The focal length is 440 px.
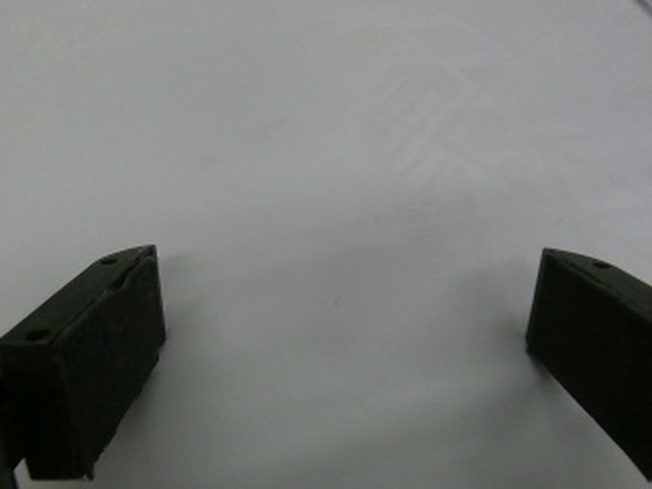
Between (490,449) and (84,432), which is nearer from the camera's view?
(84,432)

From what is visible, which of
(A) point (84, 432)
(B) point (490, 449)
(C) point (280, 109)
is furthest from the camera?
(C) point (280, 109)

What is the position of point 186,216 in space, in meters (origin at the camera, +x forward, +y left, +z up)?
(0.122, 0.039, 0.008)

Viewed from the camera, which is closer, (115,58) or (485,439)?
(485,439)

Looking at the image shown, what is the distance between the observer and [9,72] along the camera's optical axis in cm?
14.5

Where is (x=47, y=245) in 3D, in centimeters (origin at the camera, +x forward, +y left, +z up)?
(11.6, 7.6, 0.0)

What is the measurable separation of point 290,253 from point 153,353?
42mm

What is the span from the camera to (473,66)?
15.2 centimetres

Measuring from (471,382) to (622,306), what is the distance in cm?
4.4

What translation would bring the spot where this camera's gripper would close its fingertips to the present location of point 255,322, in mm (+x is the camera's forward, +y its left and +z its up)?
(-5, 21, -12)

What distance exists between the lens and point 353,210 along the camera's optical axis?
0.407 feet

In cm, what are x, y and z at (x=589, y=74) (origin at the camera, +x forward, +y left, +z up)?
(15.1, -8.8, 5.7)

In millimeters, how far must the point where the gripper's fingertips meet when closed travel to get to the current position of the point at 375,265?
10

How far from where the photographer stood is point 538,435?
0.326ft

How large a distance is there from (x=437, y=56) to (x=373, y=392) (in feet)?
0.38

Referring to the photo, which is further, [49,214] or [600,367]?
[49,214]

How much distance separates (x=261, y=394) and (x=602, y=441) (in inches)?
2.97

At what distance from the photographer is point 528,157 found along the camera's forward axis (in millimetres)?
134

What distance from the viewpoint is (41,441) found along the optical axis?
0.195 feet

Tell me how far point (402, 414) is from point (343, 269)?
0.04 metres

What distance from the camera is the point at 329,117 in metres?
0.14

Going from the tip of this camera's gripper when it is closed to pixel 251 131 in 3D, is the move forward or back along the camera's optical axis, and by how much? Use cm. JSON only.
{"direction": "forward", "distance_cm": 2.2}

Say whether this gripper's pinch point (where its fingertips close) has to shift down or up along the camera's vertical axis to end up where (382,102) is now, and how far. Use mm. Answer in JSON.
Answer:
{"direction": "up", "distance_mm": 53}

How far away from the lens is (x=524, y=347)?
0.355ft

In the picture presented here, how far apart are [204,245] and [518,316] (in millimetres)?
82

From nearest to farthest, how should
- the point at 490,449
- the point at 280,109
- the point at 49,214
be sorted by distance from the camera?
the point at 490,449, the point at 49,214, the point at 280,109

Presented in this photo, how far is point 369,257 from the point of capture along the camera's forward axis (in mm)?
118
